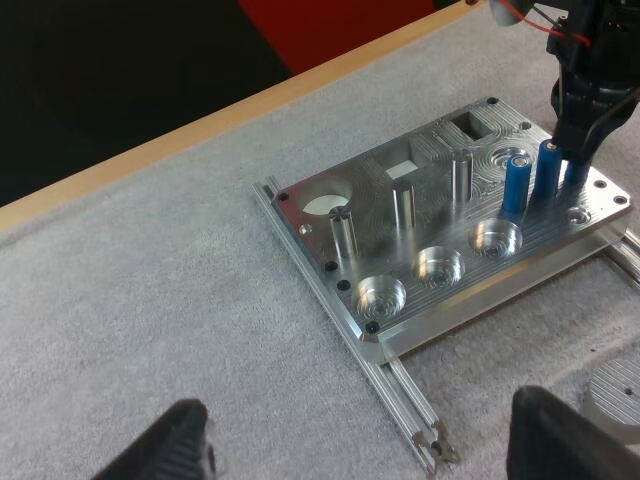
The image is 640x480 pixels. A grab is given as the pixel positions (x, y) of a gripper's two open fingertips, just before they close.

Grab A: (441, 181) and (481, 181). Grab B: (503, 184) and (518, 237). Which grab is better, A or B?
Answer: A

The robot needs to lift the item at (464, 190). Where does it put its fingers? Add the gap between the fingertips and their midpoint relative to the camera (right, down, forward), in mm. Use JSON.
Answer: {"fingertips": [[437, 185], [484, 184]], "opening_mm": 38, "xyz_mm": [105, -55, 501]}

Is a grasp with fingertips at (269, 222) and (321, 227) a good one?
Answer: No

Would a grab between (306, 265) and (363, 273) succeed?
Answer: No

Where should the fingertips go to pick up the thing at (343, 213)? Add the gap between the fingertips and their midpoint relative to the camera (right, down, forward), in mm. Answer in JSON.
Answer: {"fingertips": [[321, 244], [369, 234]], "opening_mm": 38, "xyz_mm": [10, -9, 480]}

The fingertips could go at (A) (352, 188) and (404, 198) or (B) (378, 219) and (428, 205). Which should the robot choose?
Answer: B

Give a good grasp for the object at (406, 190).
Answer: [[381, 215], [428, 210]]

